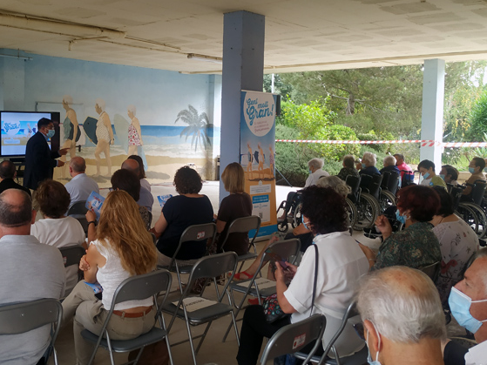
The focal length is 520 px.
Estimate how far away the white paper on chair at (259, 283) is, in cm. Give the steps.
Edge pixels: (239, 286), (273, 281)
Physical span ≈ 25.9 cm
Apparent span = sqrt((273 - 239)^2 + (286 - 281)^2) = 34 px
Distance = focal length * physical span / apparent span = 520 * 25.9 / 34 = 396.1 cm
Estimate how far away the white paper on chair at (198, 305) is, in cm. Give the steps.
Edge pixels: (186, 311), (217, 301)
Physical span ≈ 21.1 cm
Apparent span = sqrt((217 - 186)^2 + (311 - 301)^2) = 33 px
Distance = focal length * physical span / apparent span = 520 * 21.1 / 33 = 332.5 cm
